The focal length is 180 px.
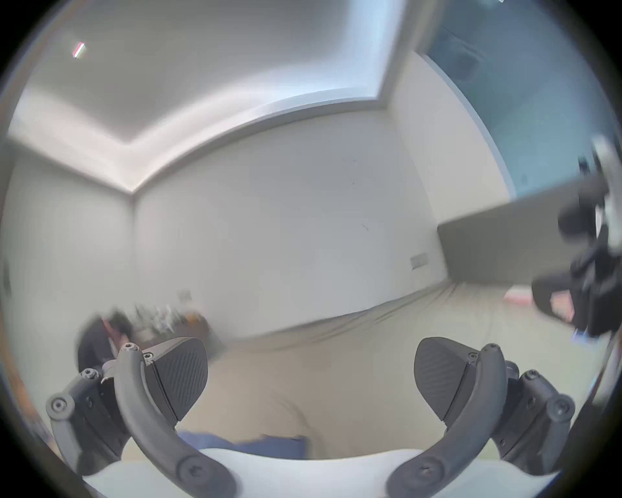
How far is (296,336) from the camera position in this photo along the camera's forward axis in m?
1.222

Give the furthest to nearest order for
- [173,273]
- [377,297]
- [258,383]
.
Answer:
[173,273] → [377,297] → [258,383]

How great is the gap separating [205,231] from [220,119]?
1.193 meters

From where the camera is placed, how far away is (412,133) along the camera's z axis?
1.367 meters

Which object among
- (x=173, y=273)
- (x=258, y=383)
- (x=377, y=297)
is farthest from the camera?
(x=173, y=273)

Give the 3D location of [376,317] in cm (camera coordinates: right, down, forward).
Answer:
(44.5, 46.2, 115.8)

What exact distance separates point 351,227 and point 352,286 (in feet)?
1.537

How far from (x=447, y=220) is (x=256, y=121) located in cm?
194.6

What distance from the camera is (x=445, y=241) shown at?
1.322 metres

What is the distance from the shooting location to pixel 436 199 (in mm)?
1373

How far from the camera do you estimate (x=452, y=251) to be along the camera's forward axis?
1257mm

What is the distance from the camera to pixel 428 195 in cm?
142.5

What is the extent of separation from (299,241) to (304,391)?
1.087 meters

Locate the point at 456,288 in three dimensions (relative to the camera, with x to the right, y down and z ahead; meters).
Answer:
(1.075, 0.288, 1.067)

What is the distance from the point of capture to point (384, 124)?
4.842 ft

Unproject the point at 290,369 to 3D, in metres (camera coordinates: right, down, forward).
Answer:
(-0.101, 0.591, 0.780)

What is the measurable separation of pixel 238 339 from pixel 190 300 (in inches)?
25.50

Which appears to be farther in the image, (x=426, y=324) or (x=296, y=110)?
(x=296, y=110)

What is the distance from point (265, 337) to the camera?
1329mm

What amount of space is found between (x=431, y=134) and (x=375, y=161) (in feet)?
1.862

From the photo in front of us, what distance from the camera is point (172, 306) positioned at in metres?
1.343

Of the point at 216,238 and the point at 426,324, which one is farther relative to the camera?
the point at 216,238

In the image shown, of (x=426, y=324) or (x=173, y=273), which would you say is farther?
(x=173, y=273)
